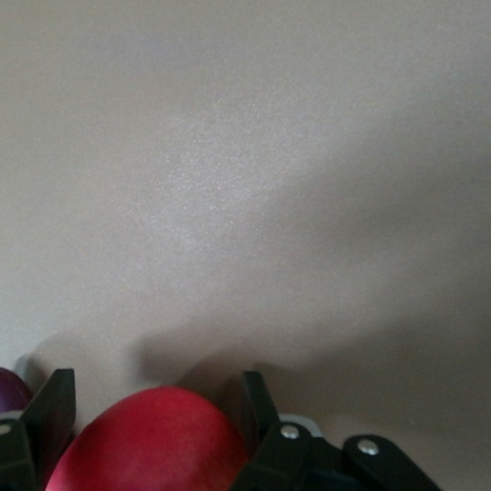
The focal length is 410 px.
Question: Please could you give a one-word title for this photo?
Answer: Gripping

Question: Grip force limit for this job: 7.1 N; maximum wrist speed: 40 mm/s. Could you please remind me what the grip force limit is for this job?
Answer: 7.1 N

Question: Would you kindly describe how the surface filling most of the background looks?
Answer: It is a plain, pale greyish surface with a fine, slightly sparkly grain where the light catches it.

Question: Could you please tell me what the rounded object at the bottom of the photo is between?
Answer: The red rounded object is between the two black gripper jaws.

